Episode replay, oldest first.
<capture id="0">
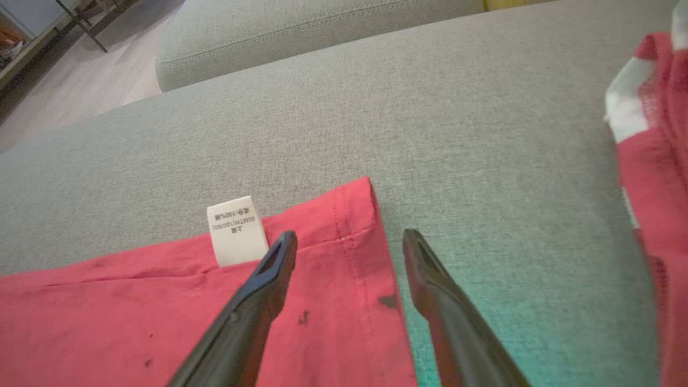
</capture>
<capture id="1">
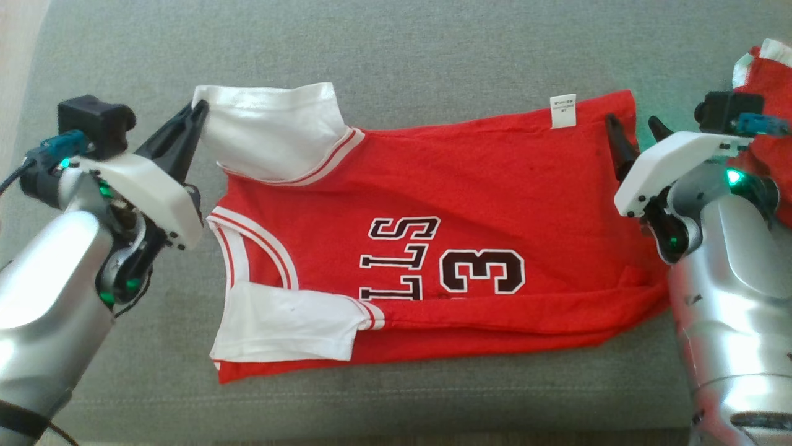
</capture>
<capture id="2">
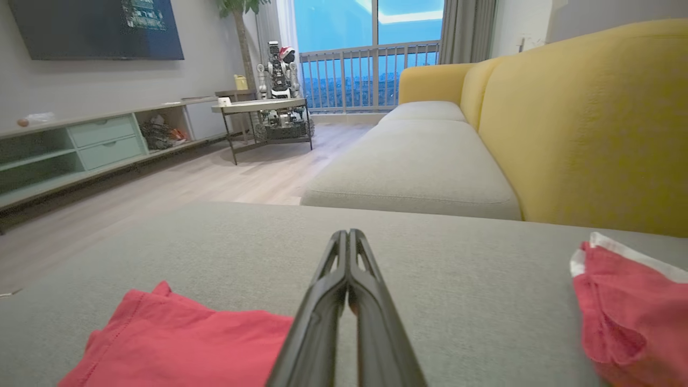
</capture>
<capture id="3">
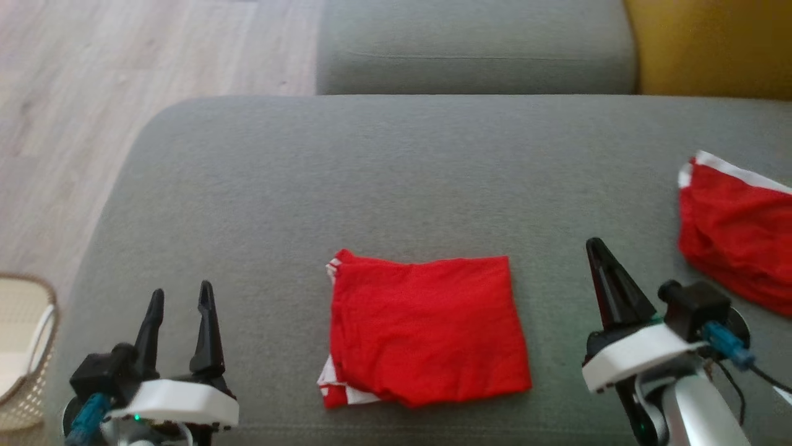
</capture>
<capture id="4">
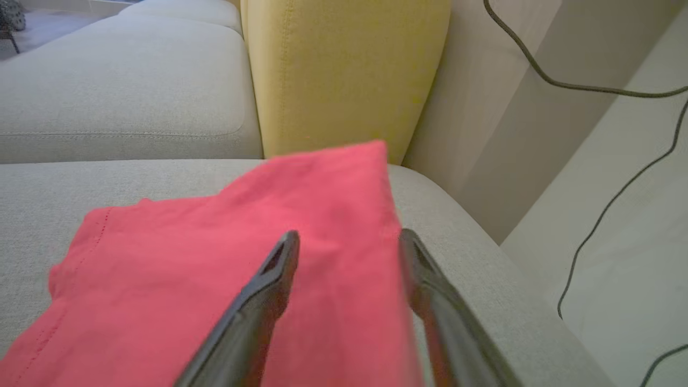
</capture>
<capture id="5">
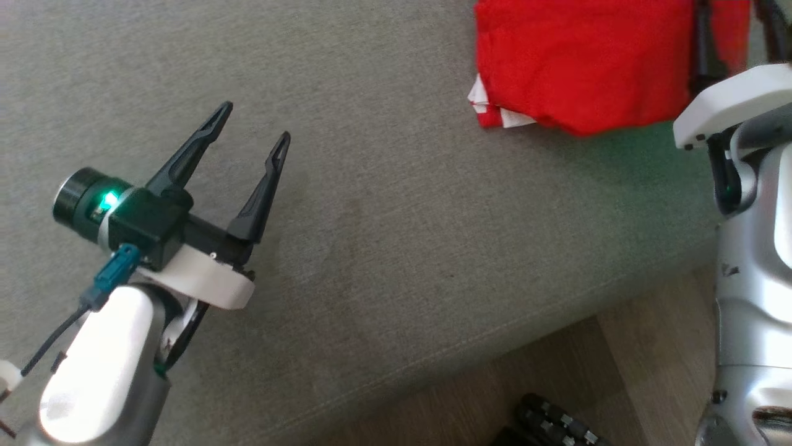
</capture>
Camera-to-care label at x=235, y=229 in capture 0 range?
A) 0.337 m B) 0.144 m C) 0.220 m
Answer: B
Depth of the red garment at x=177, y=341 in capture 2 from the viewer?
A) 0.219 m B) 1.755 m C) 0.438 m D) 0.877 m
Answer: A
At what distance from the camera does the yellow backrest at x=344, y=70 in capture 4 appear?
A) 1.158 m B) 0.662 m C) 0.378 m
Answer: C
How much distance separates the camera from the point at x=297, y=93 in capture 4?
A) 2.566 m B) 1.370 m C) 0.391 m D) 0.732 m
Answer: C
